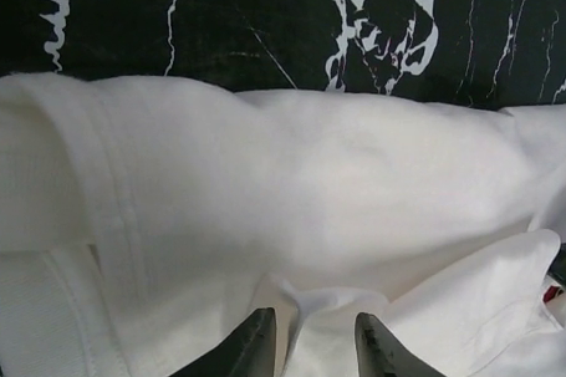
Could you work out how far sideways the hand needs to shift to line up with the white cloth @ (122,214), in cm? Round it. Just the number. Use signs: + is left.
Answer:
4
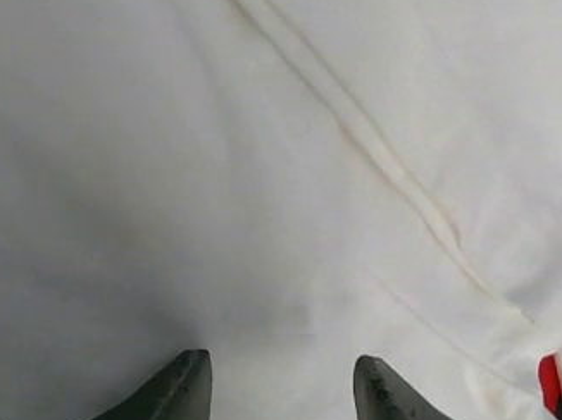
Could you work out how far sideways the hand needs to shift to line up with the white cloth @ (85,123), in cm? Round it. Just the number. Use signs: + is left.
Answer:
4
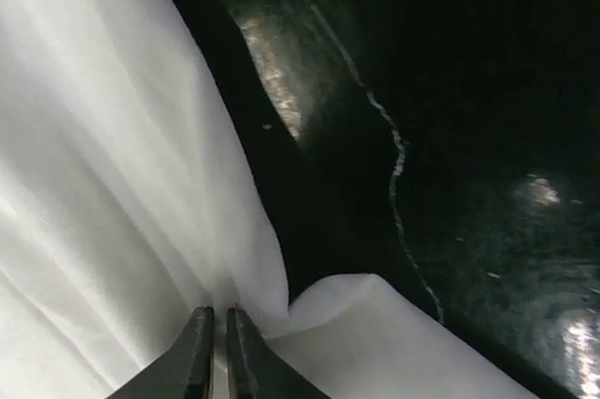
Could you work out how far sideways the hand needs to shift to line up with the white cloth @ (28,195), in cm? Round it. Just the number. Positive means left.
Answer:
5
